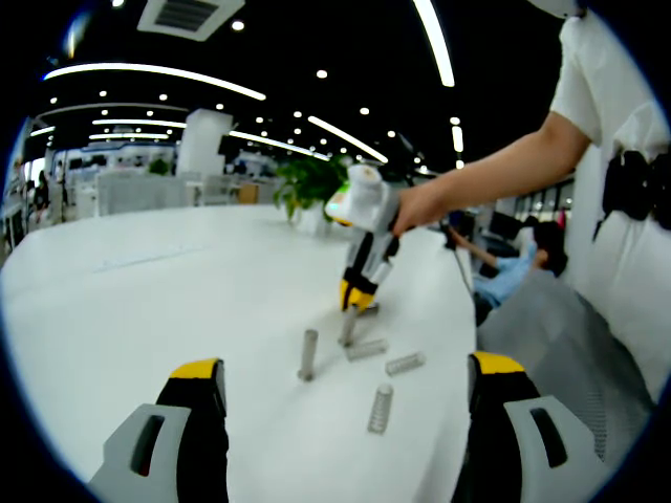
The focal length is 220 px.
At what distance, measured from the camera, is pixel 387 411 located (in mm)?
171

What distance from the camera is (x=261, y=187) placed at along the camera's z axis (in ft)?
13.529

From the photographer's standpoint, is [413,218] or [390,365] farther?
[413,218]

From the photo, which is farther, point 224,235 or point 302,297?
point 224,235

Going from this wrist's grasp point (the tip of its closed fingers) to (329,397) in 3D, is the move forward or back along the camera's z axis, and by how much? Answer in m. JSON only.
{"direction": "forward", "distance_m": 0.064}

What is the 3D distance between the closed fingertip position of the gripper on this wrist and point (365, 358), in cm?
14.4

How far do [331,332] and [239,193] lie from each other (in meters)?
4.538

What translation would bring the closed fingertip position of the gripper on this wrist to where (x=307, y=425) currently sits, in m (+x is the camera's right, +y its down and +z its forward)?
(-0.033, 0.083, 0.029)

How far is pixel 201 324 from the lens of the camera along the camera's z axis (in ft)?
0.750

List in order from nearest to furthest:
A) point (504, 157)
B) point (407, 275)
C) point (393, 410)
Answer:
point (393, 410)
point (504, 157)
point (407, 275)

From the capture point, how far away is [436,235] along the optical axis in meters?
1.531

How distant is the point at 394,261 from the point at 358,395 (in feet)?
1.658

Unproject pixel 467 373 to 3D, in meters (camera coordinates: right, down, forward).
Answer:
(0.163, 0.153, 0.228)

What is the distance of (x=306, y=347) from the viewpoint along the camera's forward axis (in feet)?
0.602

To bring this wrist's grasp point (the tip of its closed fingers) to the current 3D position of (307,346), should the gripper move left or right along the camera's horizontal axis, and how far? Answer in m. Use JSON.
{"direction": "left", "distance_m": 0.034}

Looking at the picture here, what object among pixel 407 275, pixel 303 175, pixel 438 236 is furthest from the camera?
pixel 438 236

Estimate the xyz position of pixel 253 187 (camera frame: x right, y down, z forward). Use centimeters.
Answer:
(-177.9, -138.6, 403.1)

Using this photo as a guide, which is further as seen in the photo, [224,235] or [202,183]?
[202,183]

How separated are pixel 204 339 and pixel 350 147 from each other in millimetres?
6250

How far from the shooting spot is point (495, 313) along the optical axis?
12.83 inches

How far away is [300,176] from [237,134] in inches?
228.39

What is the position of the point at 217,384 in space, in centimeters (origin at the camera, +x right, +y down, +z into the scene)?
(-5.2, 5.3, 7.1)

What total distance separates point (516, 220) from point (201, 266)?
3535 millimetres

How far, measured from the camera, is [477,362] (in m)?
0.083

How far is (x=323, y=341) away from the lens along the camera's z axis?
0.261 metres

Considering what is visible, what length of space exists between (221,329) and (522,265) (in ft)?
4.347

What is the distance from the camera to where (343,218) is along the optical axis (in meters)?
0.264
